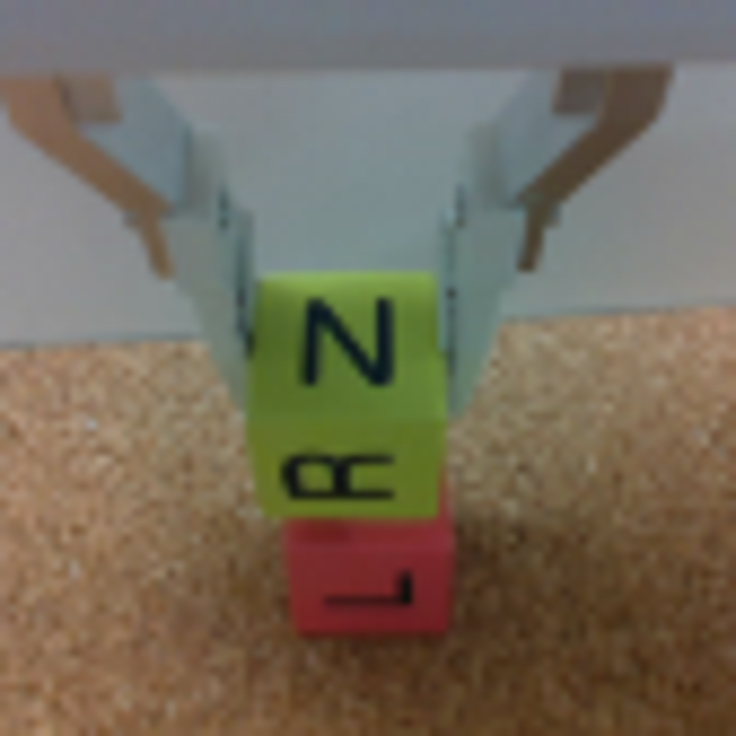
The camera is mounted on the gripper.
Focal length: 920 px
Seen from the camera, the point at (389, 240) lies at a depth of 271 millimeters.
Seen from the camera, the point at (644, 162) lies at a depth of 261 millimeters.
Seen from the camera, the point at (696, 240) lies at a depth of 271 millimeters.
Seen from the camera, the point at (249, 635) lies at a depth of 201 millimeters.
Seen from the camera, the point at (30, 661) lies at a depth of 197 millimeters.
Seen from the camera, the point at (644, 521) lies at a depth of 223 millimeters.
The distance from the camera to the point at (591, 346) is 263 millimeters.
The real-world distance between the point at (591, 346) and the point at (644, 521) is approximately 59 millimeters.
